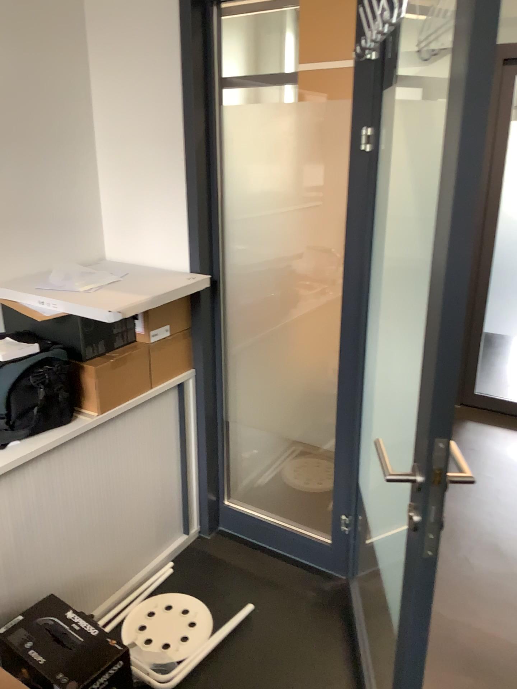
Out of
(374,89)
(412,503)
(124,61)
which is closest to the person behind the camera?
(412,503)

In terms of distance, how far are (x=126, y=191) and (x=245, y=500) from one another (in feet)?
4.94

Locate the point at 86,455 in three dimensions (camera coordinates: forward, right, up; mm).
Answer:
(1855, -561, -387)

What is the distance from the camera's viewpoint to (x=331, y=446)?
7.17ft

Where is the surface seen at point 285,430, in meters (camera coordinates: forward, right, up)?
(2.26, 0.11, -0.37)

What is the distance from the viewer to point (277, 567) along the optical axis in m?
2.27

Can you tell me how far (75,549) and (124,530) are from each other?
237 mm

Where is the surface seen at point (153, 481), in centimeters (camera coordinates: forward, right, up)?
(220, -40, -56)

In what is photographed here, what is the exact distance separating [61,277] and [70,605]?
3.71 feet

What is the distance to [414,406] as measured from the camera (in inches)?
40.5

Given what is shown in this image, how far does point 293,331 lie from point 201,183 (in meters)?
0.63

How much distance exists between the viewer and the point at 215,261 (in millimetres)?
2166

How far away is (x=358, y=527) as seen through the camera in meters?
2.07

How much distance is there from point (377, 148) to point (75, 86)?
1.16 metres

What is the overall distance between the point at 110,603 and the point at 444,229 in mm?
1801

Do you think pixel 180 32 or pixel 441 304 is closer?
pixel 441 304

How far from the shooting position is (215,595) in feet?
6.97

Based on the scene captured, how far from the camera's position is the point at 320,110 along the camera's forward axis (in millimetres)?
1826

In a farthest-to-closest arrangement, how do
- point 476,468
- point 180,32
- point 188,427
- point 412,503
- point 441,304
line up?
1. point 476,468
2. point 188,427
3. point 180,32
4. point 412,503
5. point 441,304

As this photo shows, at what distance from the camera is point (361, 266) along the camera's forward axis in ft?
6.01

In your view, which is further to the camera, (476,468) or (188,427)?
(476,468)

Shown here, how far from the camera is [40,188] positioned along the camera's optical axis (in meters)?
2.03

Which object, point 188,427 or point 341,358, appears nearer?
point 341,358
